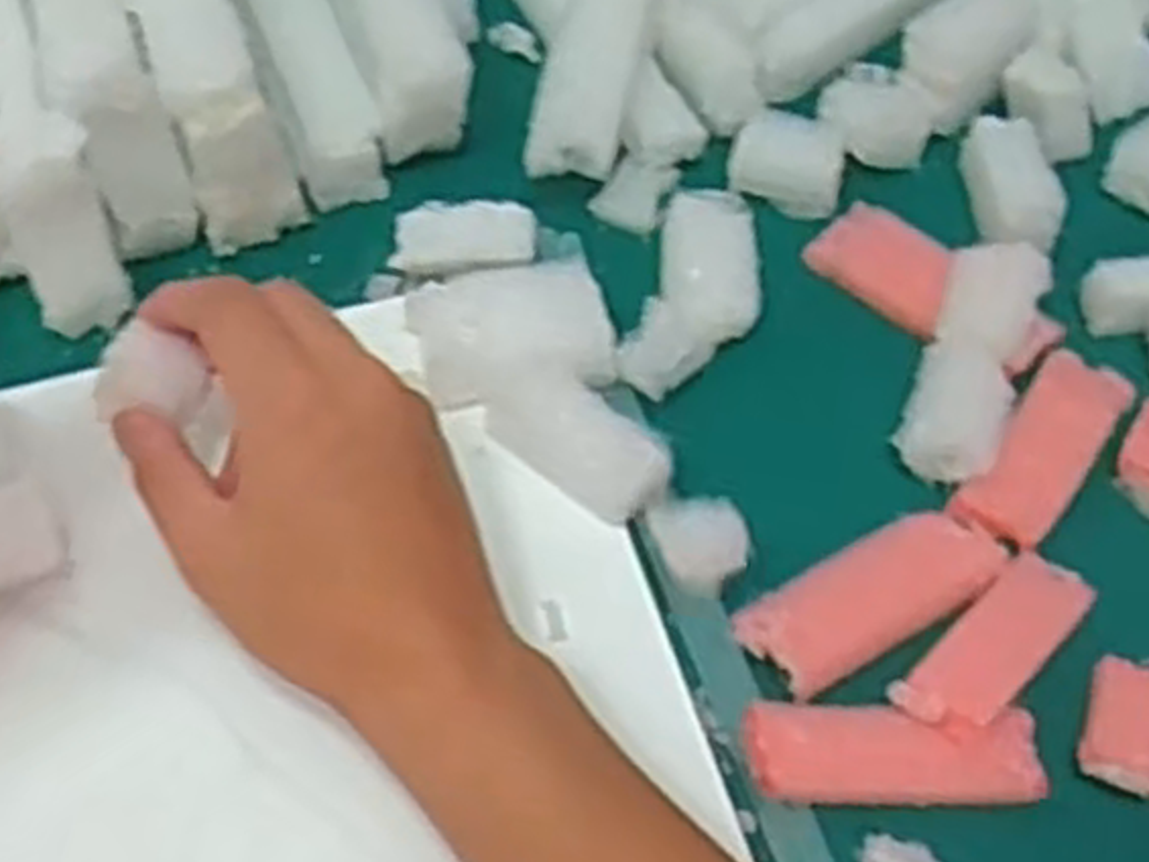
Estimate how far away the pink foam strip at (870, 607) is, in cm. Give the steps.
Endpoints: (765, 659), (979, 529)
Real size ≈ 7.2 cm
Apparent size = √((979 − 765)² + (659 − 529)²) = 250 px
Focal length ≈ 1550 px
Depth = focal length × real size / apparent size = 1550 × 7.2 / 250 = 44.6 cm
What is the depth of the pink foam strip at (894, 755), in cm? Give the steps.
Endpoints: (746, 753), (1039, 757)
Real size ≈ 8.0 cm
Apparent size = √((1039 − 746)² + (757 − 753)²) = 293 px
Depth = focal length × real size / apparent size = 1550 × 8.0 / 293 = 42.3 cm
